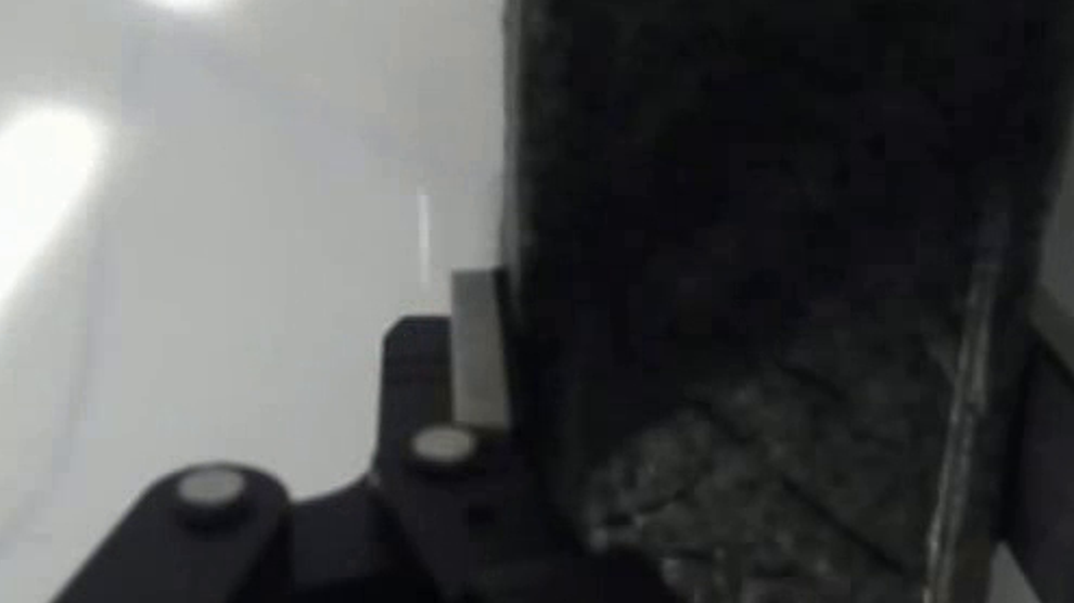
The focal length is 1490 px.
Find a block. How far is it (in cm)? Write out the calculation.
Position in the image: (797, 94)
Endpoints: (507, 170), (1041, 236)
Size in pixels = √((1041 − 507)² + (236 − 170)²) = 538 px
Actual size ≈ 4.9 cm
Depth = focal length × actual size ÷ size in pixels = 1490 × 4.9 ÷ 538 = 13.6 cm
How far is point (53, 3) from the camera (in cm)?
16.1
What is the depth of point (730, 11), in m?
0.128
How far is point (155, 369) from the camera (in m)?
0.179
